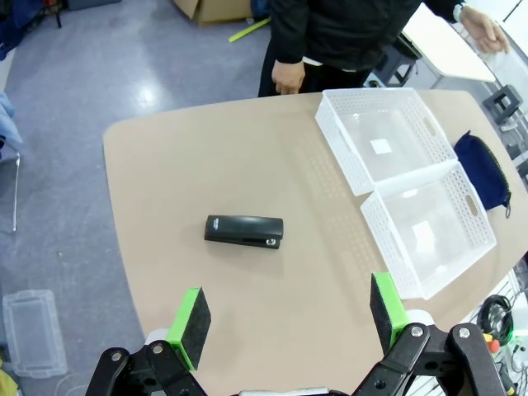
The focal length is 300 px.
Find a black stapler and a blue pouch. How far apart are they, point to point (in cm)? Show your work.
Black stapler: pixel (241, 230), depth: about 42.6 cm
Blue pouch: pixel (479, 162), depth: about 64.7 cm
Offset across the image: about 62.0 cm
Depth offset = 64.7 - 42.6 = 22.1 cm
Straight-line distance = sqrt(offset across the image^2 + depth offset^2) = sqrt(62.0^2 + 22.1^2) = 65.8 cm
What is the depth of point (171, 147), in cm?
50.6
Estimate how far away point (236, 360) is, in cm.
39.4
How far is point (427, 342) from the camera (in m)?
0.083
